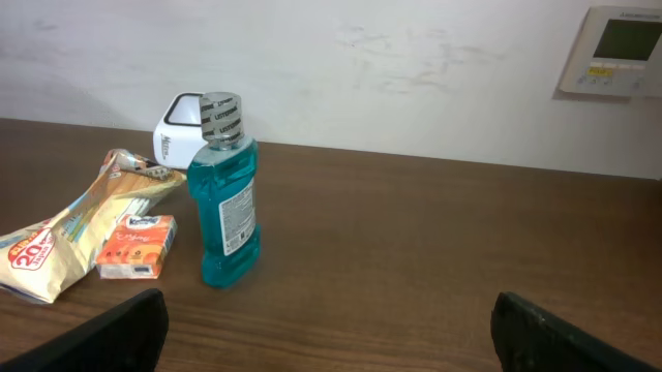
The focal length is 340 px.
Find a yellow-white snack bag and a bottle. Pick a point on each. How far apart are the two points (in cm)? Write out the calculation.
Yellow-white snack bag: at (49, 251), depth: about 28.7 cm
Bottle: at (223, 164), depth: about 26.3 cm
Offset across the image: about 17.6 cm
Depth offset = 28.7 - 26.3 = 2.4 cm
Total distance = sqrt(offset across the image^2 + depth offset^2) = sqrt(17.6^2 + 2.4^2) = 17.8 cm
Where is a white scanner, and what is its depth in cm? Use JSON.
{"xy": [178, 133], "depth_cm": 49.8}
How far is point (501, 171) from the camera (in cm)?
59.6
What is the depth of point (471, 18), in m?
0.508
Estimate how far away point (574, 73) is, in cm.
52.9
